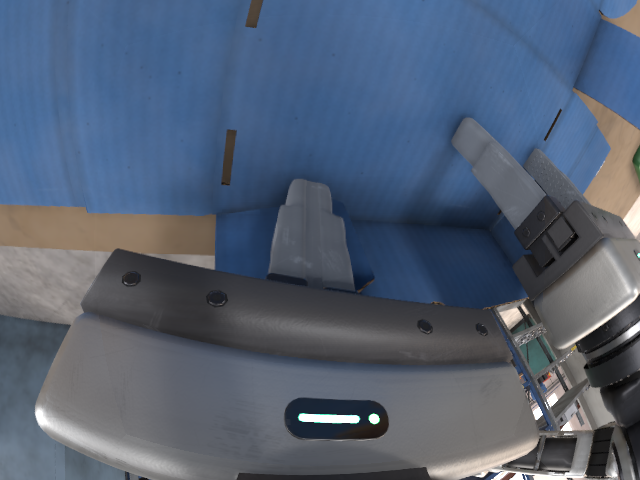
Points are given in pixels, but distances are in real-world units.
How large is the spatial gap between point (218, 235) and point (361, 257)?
0.075 meters

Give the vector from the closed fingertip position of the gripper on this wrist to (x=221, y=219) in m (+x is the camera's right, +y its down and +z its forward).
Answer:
(-0.048, 0.011, 0.002)

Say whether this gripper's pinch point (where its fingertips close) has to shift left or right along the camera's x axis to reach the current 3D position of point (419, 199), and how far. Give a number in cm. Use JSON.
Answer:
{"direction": "right", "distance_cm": 7.5}

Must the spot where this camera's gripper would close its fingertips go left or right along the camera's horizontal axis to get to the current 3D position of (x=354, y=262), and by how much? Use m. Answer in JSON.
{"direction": "right", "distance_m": 0.023}

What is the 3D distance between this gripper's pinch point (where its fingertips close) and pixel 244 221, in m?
0.036

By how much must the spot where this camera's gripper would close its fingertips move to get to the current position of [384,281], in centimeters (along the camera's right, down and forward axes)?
(4.3, 4.6, 0.5)

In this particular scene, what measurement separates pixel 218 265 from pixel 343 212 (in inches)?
2.89

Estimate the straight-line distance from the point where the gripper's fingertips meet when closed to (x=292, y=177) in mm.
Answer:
14

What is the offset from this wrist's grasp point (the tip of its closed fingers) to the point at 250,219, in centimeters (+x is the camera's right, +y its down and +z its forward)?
(-3.1, 1.1, 0.2)

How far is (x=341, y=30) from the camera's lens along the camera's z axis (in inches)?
4.04

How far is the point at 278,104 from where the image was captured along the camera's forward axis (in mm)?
122

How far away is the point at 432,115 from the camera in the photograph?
0.144 meters

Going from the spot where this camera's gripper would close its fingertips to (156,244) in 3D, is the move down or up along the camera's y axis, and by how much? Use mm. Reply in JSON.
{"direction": "down", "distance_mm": 25}

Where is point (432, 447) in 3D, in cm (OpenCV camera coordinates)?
(2.1, 3.9, 4.1)

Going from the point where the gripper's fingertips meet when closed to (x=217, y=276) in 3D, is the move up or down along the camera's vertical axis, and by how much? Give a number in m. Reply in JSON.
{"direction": "down", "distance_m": 0.031}

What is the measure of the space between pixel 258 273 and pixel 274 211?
4.2cm

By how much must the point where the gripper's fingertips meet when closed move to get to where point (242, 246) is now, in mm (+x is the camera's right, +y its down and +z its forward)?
(-32, 26, -11)

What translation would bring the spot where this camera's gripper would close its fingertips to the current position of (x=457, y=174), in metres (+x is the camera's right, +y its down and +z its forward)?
(0.102, -0.023, 0.029)

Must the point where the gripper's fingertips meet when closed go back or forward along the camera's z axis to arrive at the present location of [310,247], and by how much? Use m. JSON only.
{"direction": "back", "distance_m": 0.049}

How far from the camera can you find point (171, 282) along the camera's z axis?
0.057 meters
